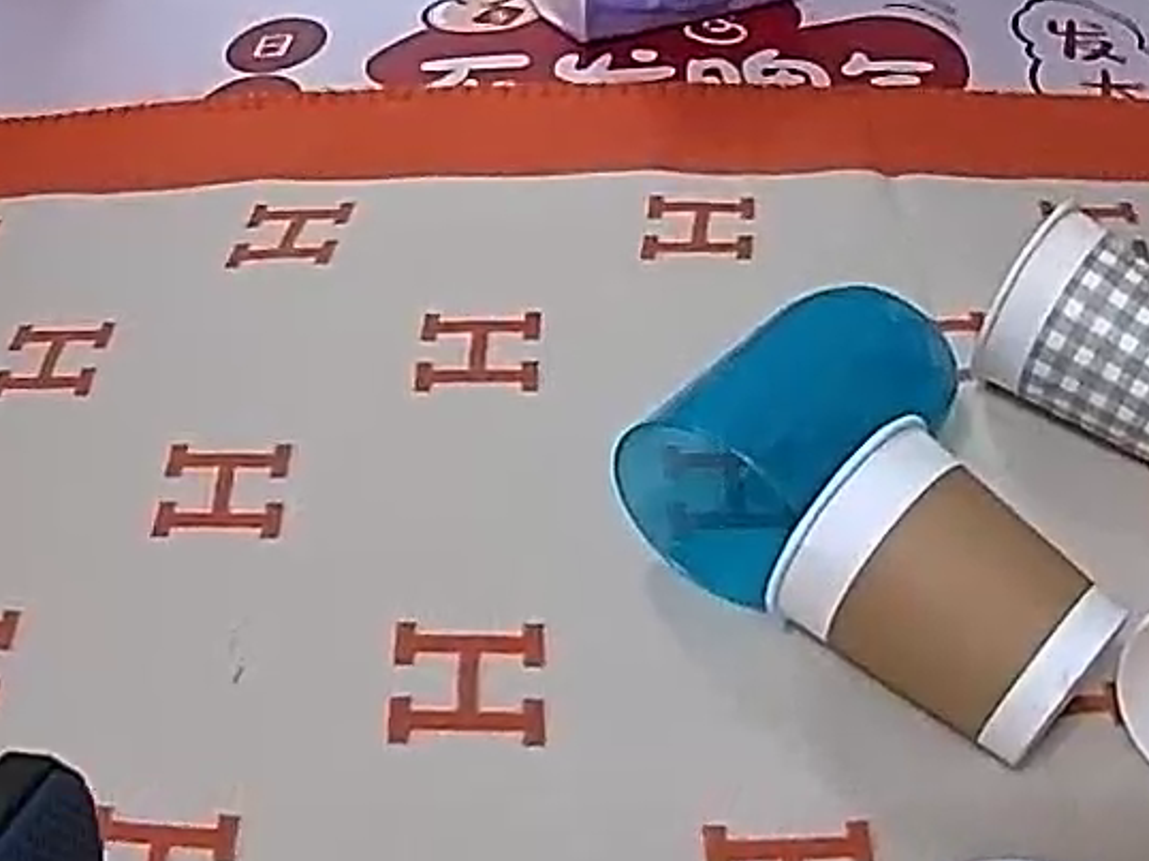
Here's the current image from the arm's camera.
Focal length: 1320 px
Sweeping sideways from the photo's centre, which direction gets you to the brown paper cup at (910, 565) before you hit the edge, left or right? right
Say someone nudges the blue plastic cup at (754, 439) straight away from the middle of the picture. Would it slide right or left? right
